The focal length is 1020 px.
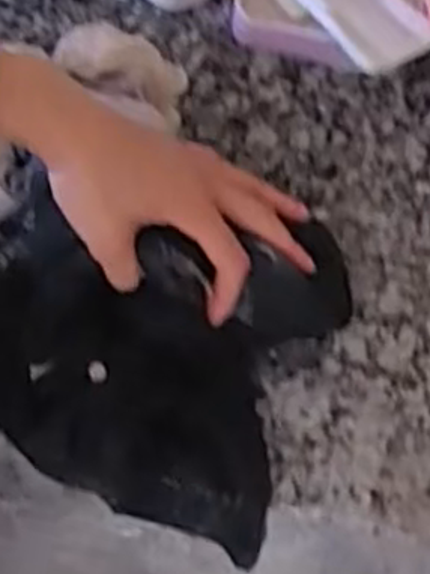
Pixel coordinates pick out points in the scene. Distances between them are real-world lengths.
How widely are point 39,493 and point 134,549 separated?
0.09 meters

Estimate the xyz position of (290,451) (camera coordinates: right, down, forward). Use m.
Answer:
(0.049, 0.106, 0.657)

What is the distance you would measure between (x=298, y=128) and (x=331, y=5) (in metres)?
0.08

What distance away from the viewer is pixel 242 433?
0.65 m

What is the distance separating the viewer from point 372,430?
0.67 metres

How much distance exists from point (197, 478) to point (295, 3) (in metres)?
0.33

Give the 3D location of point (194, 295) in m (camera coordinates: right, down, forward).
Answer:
(-0.012, 0.005, 0.582)

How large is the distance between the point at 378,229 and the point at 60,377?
0.25 m

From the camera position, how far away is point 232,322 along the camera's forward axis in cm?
61.2

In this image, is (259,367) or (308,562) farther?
(308,562)

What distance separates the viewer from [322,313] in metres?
0.63

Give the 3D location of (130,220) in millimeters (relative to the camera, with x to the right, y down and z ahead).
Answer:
(-47, -36, 557)

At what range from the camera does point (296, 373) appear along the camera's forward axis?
669mm

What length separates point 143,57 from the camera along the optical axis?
690mm

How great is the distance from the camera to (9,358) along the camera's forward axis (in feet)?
2.04

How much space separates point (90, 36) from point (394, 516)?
0.38 metres

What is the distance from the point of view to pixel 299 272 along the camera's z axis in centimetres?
61.5

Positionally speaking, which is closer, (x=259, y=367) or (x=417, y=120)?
(x=259, y=367)

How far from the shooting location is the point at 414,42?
27.57 inches

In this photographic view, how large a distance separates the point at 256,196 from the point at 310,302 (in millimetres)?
74
